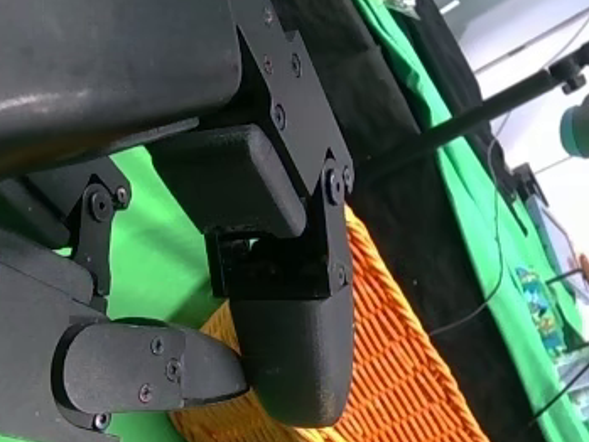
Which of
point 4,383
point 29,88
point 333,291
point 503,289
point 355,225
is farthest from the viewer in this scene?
point 503,289

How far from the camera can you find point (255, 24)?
10.9 cm

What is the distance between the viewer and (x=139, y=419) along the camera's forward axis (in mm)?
299

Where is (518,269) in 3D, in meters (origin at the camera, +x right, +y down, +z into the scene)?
(0.324, 0.071, 0.975)

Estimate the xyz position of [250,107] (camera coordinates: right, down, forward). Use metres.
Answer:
(-0.007, -0.018, 0.110)

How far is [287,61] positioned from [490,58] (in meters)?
1.691

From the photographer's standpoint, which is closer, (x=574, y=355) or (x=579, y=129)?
(x=574, y=355)

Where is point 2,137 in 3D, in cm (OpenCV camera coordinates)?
(-2.6, -0.7, 5.9)

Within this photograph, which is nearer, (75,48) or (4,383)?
(75,48)

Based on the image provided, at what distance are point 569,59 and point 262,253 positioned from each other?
69.2 cm

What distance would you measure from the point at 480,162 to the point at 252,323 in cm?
92.1

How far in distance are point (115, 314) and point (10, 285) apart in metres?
0.238

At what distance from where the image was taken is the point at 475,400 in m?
0.902

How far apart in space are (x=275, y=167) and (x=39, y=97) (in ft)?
0.183

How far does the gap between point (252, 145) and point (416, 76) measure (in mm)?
755

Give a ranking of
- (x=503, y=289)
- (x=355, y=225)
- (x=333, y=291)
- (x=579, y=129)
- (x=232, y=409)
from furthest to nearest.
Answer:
(x=579, y=129) > (x=503, y=289) > (x=355, y=225) > (x=232, y=409) > (x=333, y=291)

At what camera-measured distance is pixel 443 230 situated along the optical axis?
84.4 centimetres

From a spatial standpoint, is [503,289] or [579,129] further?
[579,129]

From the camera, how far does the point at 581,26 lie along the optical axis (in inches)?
64.41

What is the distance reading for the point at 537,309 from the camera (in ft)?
3.166

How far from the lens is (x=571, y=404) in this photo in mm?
911

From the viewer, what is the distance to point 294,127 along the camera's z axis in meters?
0.116

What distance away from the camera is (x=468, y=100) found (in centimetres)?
113.1
